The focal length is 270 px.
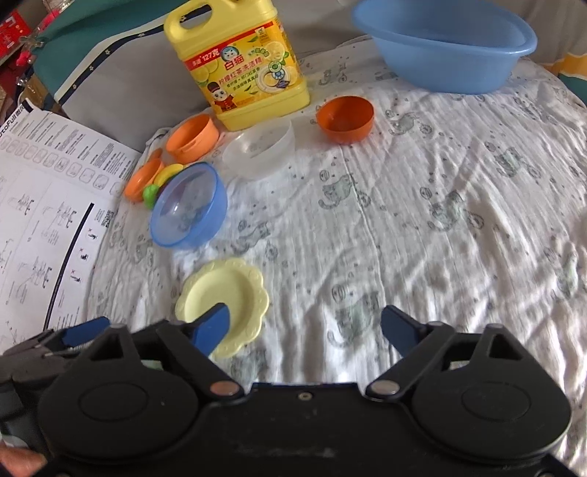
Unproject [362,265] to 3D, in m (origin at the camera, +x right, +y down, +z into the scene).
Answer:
(0.048, 0.019, 0.221)

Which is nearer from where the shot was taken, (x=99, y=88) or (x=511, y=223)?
(x=511, y=223)

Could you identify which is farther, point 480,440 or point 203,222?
point 203,222

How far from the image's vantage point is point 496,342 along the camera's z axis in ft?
0.229

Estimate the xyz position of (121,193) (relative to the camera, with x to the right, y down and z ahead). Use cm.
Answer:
(-41.5, -11.0, 51.5)

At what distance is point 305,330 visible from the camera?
0.207 meters

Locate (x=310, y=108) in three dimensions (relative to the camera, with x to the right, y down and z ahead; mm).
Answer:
(9, -194, 361)

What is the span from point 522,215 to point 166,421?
0.272 metres

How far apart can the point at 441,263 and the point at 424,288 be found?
0.026m

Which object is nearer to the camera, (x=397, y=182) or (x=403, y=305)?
(x=403, y=305)

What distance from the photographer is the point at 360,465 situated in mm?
35

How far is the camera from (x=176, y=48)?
274mm

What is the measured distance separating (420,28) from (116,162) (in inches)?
28.66

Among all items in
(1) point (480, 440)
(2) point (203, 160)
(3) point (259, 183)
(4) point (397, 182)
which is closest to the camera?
(1) point (480, 440)

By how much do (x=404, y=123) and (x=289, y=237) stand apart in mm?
194

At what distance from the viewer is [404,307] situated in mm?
191

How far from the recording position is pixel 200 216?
1.054 ft

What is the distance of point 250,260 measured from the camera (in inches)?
10.24

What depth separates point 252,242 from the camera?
27.0 centimetres

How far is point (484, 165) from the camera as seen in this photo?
0.731 feet

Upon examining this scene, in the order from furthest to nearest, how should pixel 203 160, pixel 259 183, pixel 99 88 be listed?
pixel 99 88 > pixel 203 160 > pixel 259 183

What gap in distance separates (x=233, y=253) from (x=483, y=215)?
243 mm

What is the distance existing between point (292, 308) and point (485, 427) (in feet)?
0.626
